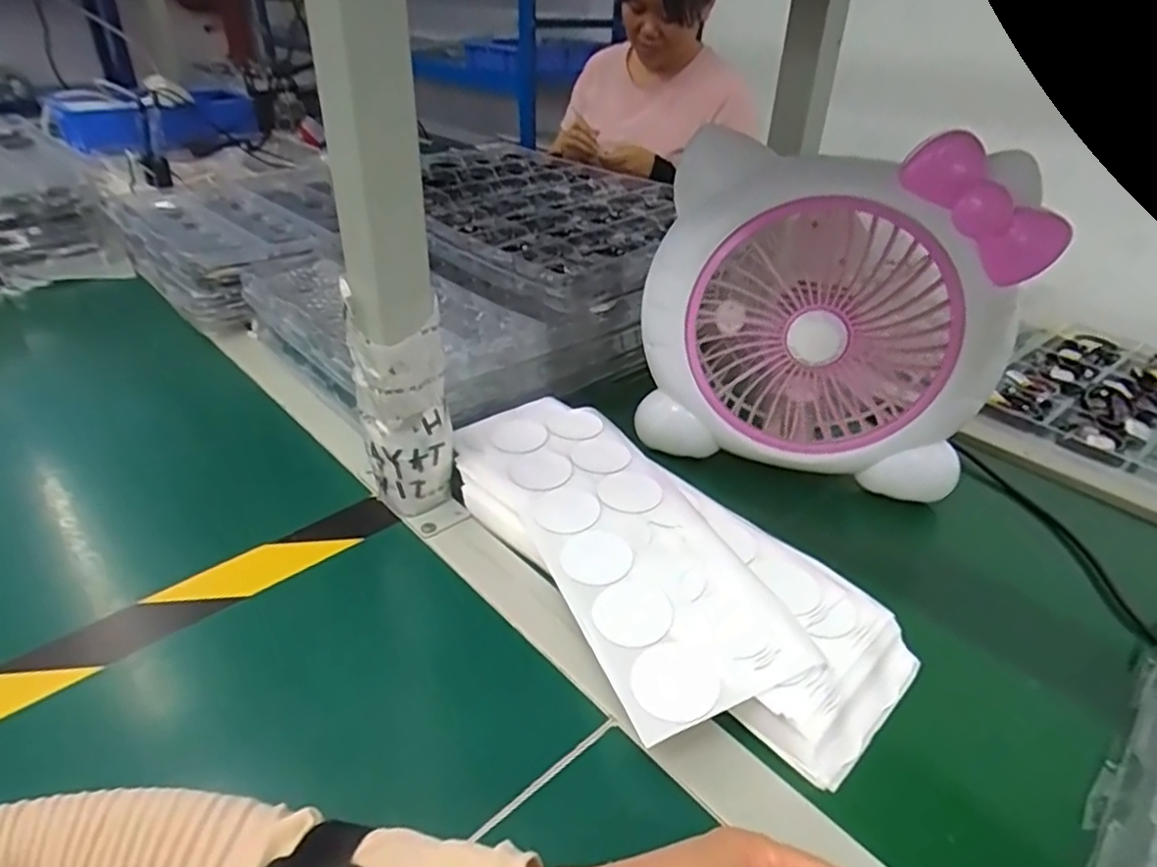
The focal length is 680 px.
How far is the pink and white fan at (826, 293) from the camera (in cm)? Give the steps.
Edge pixels: (657, 248), (1068, 246)
Real size ≈ 31.8 cm
Size in the image = √((1068 - 657)² + (248 - 246)²) = 411 px
Depth = focal length · real size / size in the image = 680 · 31.8 / 411 = 52.6 cm
